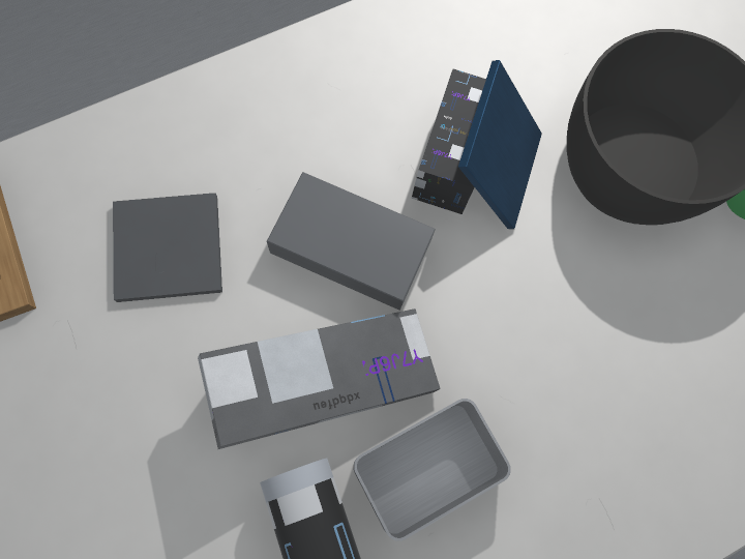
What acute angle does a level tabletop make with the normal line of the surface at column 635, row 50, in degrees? 3°
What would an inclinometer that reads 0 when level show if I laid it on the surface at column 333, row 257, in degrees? 0°
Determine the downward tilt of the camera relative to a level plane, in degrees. 74°
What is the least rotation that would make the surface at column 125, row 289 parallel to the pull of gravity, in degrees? 90°
